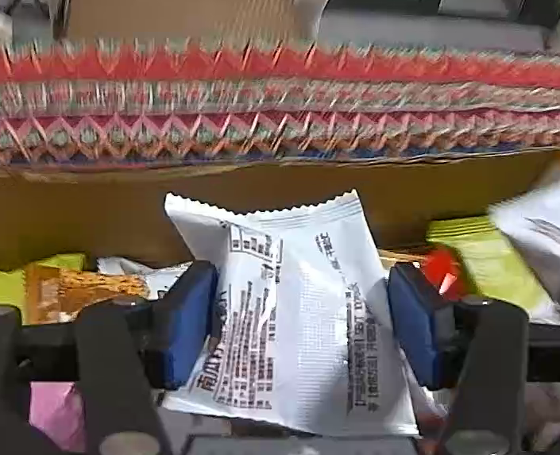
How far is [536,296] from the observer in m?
0.28

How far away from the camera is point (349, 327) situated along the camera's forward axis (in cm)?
13.4

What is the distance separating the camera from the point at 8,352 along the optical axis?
85 mm

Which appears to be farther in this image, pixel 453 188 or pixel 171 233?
pixel 453 188

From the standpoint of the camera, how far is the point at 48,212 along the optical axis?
244 millimetres

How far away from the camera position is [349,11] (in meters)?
1.98

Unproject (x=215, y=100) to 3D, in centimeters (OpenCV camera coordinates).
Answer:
(-4.3, -8.2, 38.0)

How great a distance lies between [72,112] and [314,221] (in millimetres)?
251

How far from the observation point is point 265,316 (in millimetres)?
134

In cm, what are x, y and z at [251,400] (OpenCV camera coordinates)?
(-0.6, 3.7, 12.4)

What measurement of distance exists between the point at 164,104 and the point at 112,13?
558 millimetres

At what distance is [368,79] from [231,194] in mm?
209

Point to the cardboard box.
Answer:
(152,212)

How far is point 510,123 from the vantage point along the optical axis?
417mm

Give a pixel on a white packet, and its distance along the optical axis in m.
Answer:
(303, 315), 0.135 m

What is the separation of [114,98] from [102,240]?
13.8cm

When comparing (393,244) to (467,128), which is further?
(467,128)

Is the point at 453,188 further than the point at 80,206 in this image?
Yes

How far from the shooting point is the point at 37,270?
0.24 m
